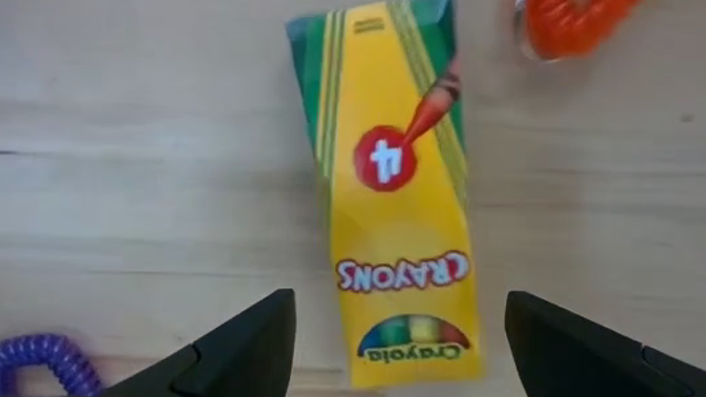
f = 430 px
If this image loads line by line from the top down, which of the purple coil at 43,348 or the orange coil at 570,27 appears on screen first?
the orange coil

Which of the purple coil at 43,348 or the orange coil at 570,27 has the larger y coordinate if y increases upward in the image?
the orange coil

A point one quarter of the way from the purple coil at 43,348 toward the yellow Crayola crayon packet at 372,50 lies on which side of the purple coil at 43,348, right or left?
right

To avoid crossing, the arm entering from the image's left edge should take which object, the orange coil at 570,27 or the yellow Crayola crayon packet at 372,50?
the yellow Crayola crayon packet

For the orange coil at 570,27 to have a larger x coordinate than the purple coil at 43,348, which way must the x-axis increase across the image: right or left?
right

